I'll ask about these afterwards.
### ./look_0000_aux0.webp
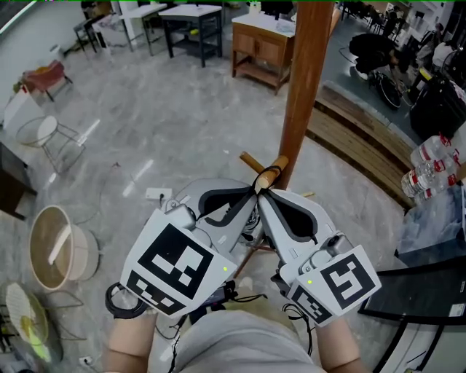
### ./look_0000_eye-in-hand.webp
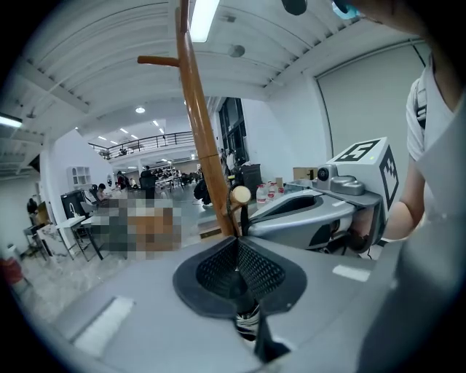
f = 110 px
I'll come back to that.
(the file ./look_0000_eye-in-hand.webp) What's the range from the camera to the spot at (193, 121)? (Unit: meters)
0.15m
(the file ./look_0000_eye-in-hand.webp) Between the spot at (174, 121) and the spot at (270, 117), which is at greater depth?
the spot at (174, 121)
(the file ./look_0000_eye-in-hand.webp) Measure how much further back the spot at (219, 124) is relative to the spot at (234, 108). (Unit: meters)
1.82m
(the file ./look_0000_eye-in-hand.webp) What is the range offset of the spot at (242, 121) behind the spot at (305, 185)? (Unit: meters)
2.45m
